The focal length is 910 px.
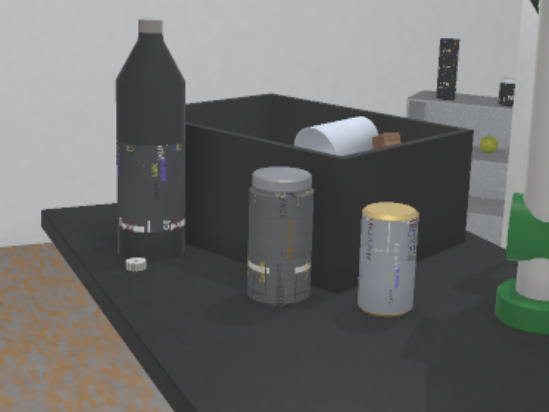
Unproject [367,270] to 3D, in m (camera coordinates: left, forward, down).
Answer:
(-0.107, 1.049, 0.074)

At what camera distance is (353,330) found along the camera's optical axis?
3.341 ft

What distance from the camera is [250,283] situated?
3.573ft

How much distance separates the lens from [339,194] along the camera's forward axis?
1092 mm

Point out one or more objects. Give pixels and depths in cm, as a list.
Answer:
- jar [280,236]: 105.3 cm
- can [387,259]: 103.3 cm
- bottle [150,150]: 119.0 cm

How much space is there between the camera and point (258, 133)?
1.53 metres

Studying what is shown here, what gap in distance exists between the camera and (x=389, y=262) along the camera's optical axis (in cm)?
103.4

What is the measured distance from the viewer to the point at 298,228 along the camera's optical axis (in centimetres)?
105.6

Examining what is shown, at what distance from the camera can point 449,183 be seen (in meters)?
1.27

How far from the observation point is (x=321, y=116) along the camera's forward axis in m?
1.47

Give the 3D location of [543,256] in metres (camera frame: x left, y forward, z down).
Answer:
(-0.302, 1.000, 0.058)

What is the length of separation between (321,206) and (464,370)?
289 mm
